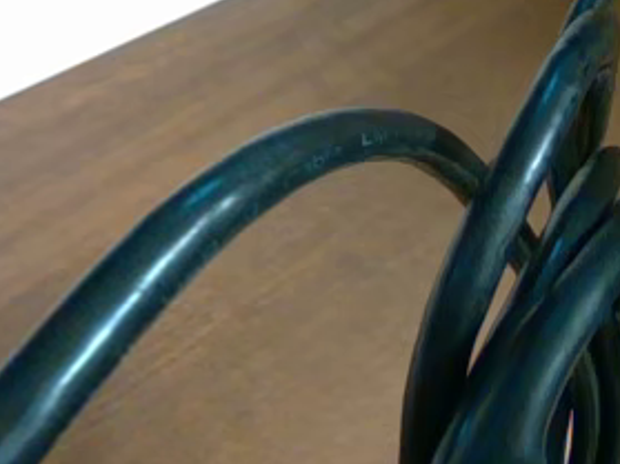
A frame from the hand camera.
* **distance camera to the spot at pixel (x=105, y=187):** 53 cm
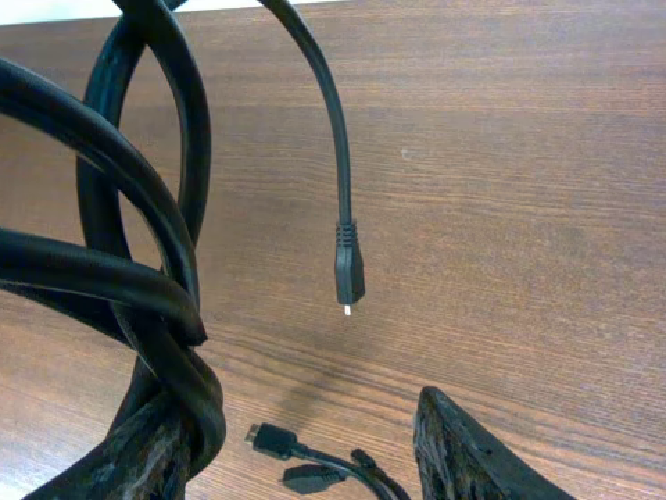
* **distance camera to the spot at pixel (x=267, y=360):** 37 cm
